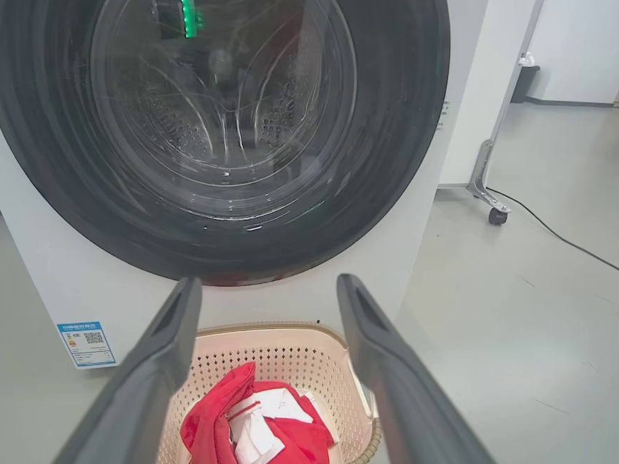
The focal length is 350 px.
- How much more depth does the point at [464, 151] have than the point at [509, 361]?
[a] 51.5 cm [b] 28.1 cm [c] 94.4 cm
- a
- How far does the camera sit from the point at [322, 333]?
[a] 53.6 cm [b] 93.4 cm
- a
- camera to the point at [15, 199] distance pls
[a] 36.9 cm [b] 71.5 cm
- a
